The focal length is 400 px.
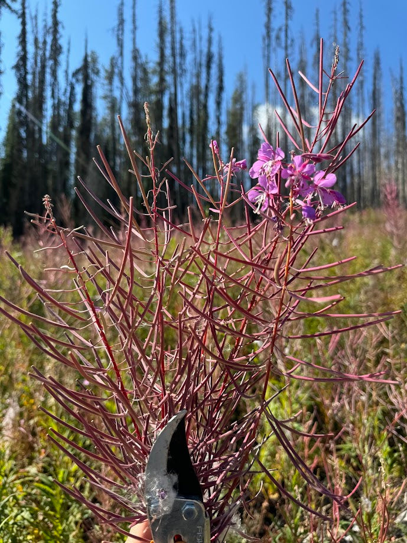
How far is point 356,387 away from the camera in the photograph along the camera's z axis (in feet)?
5.17

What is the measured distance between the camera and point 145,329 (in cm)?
276

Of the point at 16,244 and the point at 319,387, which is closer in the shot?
the point at 319,387

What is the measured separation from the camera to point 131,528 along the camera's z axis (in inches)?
26.0

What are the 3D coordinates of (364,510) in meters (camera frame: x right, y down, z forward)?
(0.56, 0.83, 1.37)

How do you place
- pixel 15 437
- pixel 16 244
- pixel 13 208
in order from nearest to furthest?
1. pixel 15 437
2. pixel 16 244
3. pixel 13 208

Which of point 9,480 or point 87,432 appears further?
point 9,480

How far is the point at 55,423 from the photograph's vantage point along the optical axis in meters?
1.62

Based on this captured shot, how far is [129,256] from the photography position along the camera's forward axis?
1.91ft

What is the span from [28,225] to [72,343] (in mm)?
8871

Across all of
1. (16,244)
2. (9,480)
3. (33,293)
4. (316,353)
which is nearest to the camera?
(9,480)

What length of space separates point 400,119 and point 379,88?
2820 millimetres

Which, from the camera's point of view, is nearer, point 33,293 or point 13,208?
point 33,293

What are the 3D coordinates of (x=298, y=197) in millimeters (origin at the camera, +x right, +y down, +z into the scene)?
(138, -107, 573)

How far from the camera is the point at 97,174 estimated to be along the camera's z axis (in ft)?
47.2

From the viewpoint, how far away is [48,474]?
186 cm

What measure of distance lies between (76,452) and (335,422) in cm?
136

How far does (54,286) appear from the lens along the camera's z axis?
9.00 ft

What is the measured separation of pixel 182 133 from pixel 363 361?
22903 millimetres

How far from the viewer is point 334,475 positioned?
167 centimetres

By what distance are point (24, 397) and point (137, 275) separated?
3.13 feet

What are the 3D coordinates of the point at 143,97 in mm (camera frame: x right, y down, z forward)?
(-3111, -8998, 20422)

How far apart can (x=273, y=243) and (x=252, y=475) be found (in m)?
0.43
